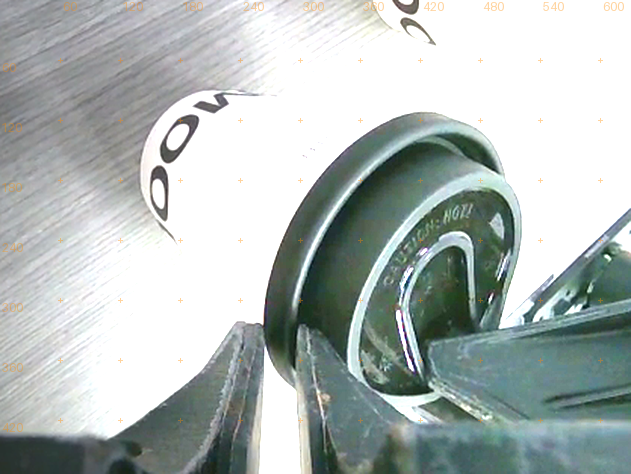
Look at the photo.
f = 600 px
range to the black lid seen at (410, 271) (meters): 0.151
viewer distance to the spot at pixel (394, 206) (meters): 0.138
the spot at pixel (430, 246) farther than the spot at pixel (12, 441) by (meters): 0.120
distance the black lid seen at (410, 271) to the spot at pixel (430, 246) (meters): 0.008
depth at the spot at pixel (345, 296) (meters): 0.137
